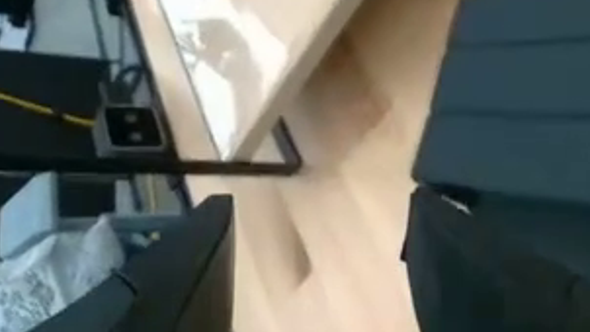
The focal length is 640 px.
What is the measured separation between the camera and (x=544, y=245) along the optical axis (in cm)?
18.6

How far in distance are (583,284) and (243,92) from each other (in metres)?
0.263

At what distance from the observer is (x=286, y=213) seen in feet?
1.209

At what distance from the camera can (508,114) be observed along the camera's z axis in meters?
0.191

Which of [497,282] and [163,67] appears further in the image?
[163,67]

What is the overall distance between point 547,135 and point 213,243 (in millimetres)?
125

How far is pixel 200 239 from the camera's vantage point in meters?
0.085

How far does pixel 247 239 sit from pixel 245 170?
7.9 centimetres

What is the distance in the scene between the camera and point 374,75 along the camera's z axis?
1.029 ft

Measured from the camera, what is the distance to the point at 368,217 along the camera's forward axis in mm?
316

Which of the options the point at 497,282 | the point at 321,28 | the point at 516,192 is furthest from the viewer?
the point at 321,28

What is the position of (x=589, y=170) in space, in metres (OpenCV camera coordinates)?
(0.075, 0.001, 0.167)

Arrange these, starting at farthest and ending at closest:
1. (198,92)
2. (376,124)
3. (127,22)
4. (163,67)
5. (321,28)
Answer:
1. (127,22)
2. (163,67)
3. (198,92)
4. (376,124)
5. (321,28)

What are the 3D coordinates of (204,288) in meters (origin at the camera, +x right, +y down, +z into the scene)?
(-0.011, 0.014, 0.076)

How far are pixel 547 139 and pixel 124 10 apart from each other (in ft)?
1.549

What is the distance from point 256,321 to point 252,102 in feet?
0.468

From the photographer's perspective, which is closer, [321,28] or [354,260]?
[321,28]

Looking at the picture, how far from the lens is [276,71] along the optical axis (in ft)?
0.986

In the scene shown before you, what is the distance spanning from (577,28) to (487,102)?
34 mm

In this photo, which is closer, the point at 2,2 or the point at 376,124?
the point at 376,124

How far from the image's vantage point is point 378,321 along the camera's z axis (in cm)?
31.0

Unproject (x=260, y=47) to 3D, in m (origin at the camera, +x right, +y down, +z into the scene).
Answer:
(-0.018, -0.060, 0.313)

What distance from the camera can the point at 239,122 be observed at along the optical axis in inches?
12.90
